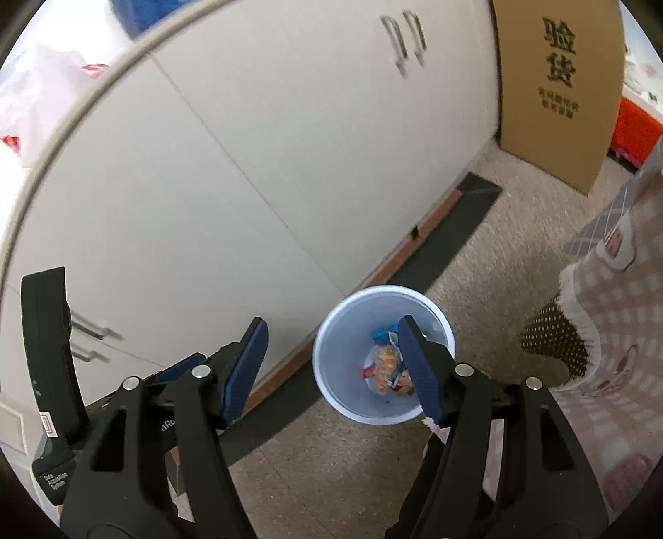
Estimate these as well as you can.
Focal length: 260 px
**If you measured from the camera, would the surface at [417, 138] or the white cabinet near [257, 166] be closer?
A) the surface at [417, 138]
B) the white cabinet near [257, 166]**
B) the white cabinet near [257, 166]

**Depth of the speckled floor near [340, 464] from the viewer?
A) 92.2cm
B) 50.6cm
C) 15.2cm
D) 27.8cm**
B) 50.6cm

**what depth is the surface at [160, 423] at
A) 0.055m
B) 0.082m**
A) 0.055m

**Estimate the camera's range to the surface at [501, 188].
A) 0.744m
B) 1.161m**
A) 0.744m

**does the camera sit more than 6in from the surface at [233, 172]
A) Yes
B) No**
A) Yes

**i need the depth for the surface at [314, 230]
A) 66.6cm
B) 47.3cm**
B) 47.3cm

